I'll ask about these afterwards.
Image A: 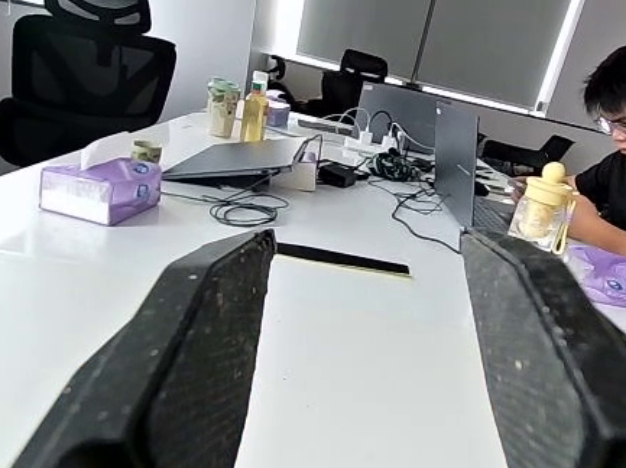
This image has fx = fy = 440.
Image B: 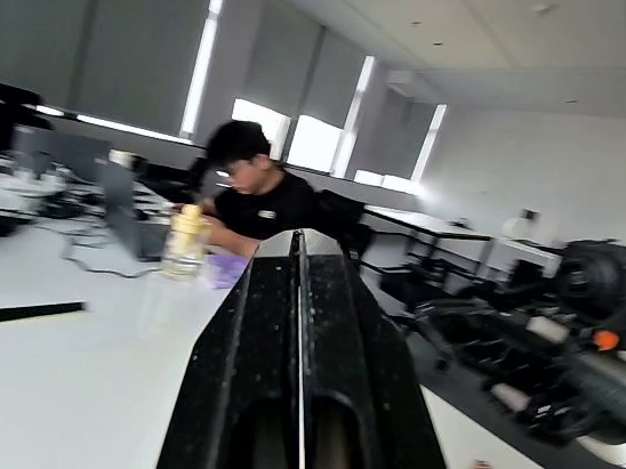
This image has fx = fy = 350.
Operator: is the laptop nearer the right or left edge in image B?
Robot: left
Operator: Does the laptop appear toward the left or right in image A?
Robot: right
